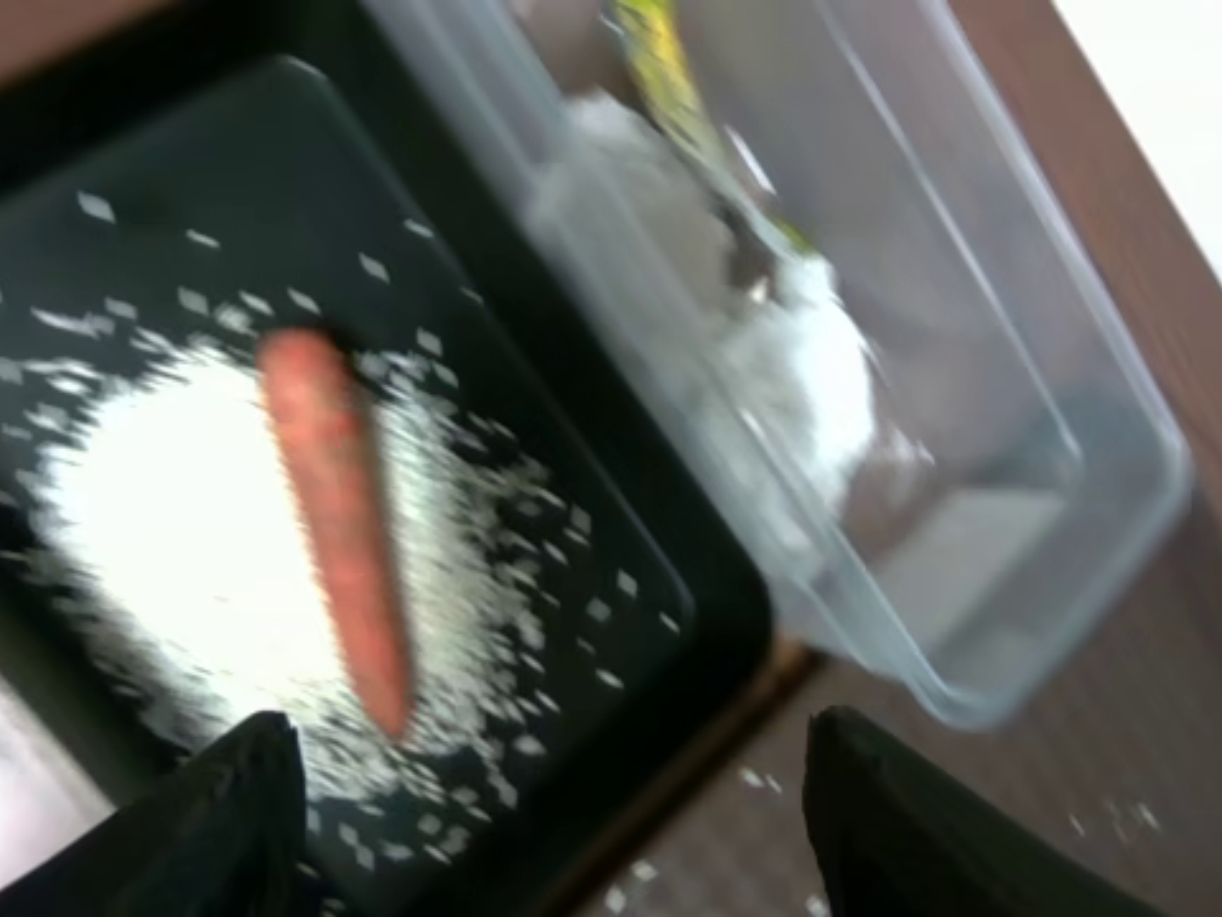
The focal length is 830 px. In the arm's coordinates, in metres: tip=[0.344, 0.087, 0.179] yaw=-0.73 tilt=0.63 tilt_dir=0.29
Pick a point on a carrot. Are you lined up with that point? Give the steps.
Carrot: at (337, 551)
Spot straight below the gripper: (344, 607)
Offset right in the picture ≈ -0.002 m
Offset up in the picture ≈ 0.017 m
Picture right, in the arm's axes = (cos(yaw), sin(yaw)) = (cos(-0.73), sin(-0.73)) = (0.745, -0.667)
Picture up, in the arm's axes = (-sin(yaw), cos(yaw)) = (0.667, 0.745)
Move = offset right × picture right + offset up × picture up = -0.002 × (0.745, -0.667) + 0.017 × (0.667, 0.745) = (0.010, 0.014) m
Goal = tip + move = (0.344, 0.087) + (0.010, 0.014) = (0.354, 0.101) m
Length of the move = √(0.010² + 0.014²) = 0.017 m
Lined up (within 0.02 m)? 0.017 < 0.02, so yes
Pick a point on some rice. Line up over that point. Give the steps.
Rice: at (184, 551)
Spot straight below the gripper: (344, 607)
Offset right in the picture ≈ -0.047 m
Offset up in the picture ≈ 0.016 m
Picture right, in the arm's axes = (cos(yaw), sin(yaw)) = (cos(-0.73), sin(-0.73)) = (0.745, -0.667)
Picture up, in the arm's axes = (-sin(yaw), cos(yaw)) = (0.667, 0.745)
Move = offset right × picture right + offset up × picture up = -0.047 × (0.745, -0.667) + 0.016 × (0.667, 0.745) = (-0.024, 0.043) m
Goal = tip + move = (0.344, 0.087) + (-0.024, 0.043) = (0.320, 0.130) m
Length of the move = √((-0.024)² + 0.043²) = 0.049 m
Lined up already (within 0.02 m)? 0.049 ≥ 0.02, so no
